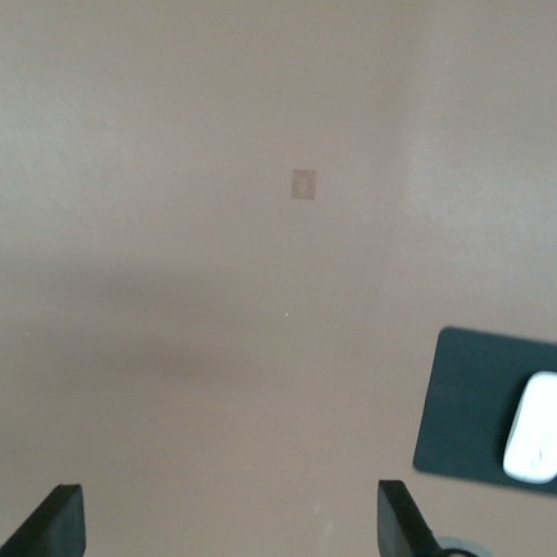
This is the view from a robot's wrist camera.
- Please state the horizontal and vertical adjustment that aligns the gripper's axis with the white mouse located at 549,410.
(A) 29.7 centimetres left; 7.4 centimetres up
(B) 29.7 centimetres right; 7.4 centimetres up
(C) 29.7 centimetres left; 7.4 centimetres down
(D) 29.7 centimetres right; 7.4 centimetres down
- (D) 29.7 centimetres right; 7.4 centimetres down
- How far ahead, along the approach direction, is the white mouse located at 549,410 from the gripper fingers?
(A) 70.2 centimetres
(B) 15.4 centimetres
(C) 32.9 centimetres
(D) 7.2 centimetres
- (C) 32.9 centimetres
